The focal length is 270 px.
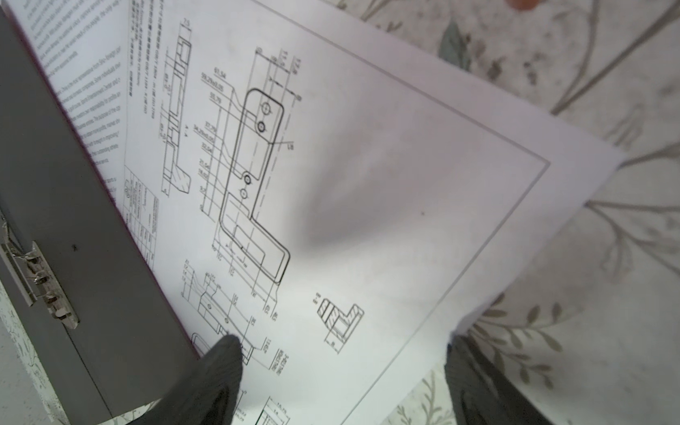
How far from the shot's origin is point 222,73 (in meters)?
0.12

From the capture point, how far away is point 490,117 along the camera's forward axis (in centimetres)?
7.4

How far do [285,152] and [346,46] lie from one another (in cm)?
4.5

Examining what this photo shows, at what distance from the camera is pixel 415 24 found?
7.6 centimetres

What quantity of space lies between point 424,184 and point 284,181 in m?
0.06

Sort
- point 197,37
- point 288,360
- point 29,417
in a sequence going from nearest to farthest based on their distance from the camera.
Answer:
point 197,37 < point 288,360 < point 29,417

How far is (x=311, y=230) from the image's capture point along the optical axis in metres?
0.12

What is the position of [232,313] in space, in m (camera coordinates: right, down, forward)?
(-0.061, 0.053, 0.160)

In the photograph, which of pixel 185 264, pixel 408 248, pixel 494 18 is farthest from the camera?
pixel 185 264

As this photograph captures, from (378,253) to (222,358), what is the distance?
0.194 feet

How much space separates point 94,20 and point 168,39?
69 millimetres

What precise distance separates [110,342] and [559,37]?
1.235ft

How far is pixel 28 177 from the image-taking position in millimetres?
262

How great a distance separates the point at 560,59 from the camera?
0.208ft

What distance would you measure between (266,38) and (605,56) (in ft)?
0.34

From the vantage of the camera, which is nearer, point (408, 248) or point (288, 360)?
point (408, 248)

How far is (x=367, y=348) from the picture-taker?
118mm

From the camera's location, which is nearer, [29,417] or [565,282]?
[565,282]

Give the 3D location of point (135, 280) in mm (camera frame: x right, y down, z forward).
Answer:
(-151, 46, 207)

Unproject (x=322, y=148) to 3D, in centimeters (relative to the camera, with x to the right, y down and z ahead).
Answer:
(-0.6, -2.3, 10.2)

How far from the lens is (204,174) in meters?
0.14

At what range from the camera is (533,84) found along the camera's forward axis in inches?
2.64

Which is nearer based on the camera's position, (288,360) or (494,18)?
(494,18)
